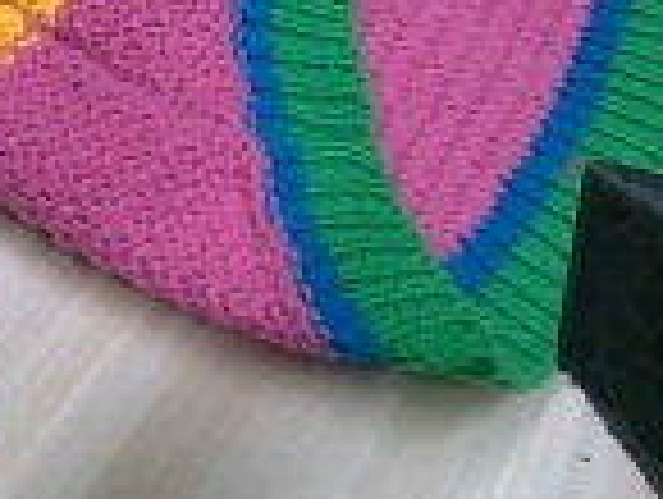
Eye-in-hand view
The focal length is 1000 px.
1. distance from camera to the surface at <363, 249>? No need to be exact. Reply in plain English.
Looks like 156 mm.
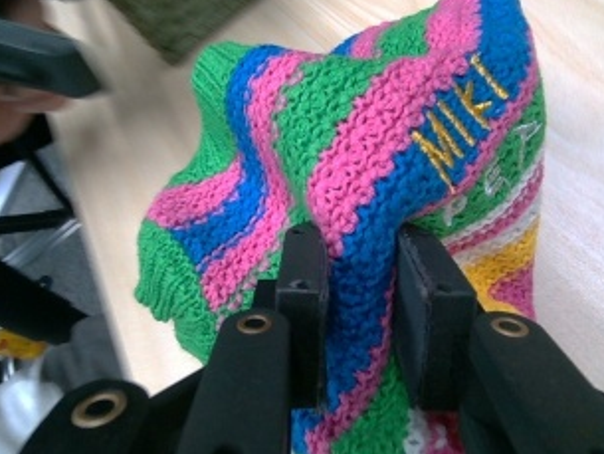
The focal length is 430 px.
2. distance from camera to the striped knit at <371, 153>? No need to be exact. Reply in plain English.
Looks like 86 mm.
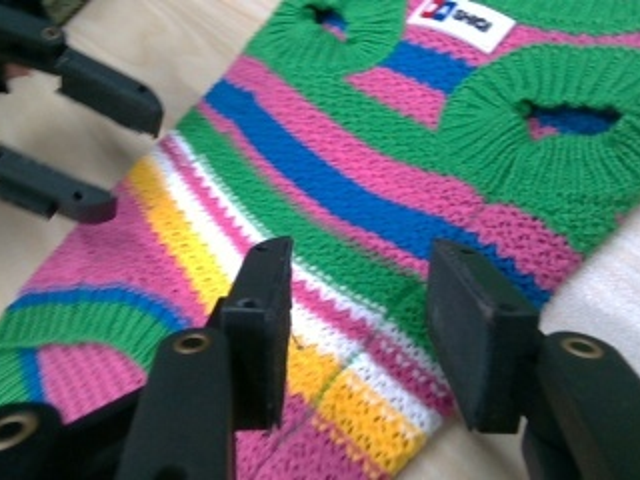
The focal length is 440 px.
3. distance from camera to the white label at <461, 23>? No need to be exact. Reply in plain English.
Looks like 154 mm.
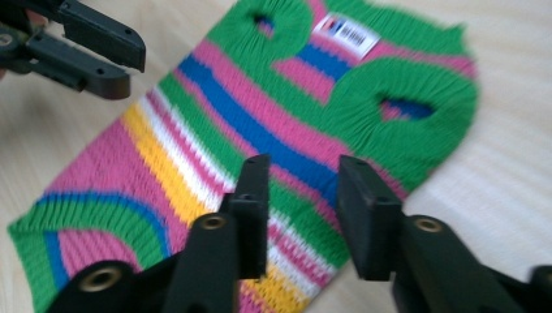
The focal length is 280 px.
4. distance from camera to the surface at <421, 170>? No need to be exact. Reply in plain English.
Looks like 127 mm.
